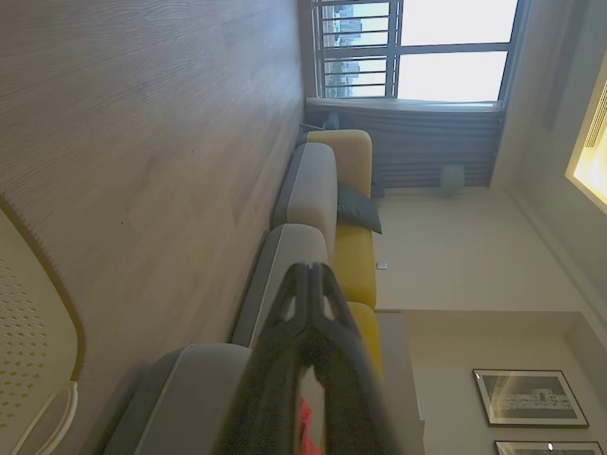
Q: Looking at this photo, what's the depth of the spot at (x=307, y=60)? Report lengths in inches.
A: 148.3 in
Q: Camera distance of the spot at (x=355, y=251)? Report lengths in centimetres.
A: 275.8 cm
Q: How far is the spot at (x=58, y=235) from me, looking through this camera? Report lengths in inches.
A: 25.0 in
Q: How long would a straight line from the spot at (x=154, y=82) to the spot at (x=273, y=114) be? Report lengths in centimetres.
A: 150.2 cm
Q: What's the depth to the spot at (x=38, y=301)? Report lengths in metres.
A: 0.444 m
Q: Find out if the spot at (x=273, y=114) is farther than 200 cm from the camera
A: yes
